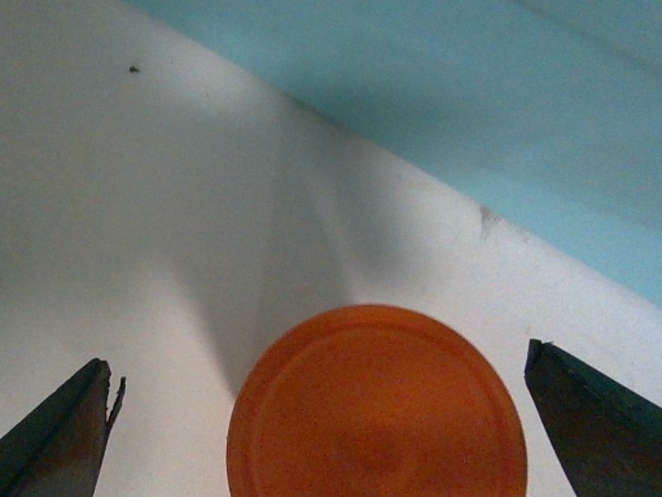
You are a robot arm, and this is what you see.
the orange cylinder lateral side: right
depth reading for the orange cylinder: 0.083 metres
